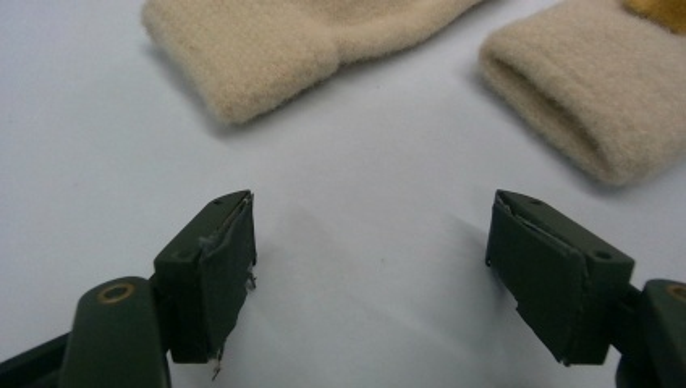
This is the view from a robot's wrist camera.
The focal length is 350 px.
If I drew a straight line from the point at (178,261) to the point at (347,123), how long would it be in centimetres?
around 8.8 cm

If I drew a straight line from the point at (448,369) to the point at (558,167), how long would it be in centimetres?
around 8.1 cm

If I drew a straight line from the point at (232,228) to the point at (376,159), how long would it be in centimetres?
around 6.5 cm

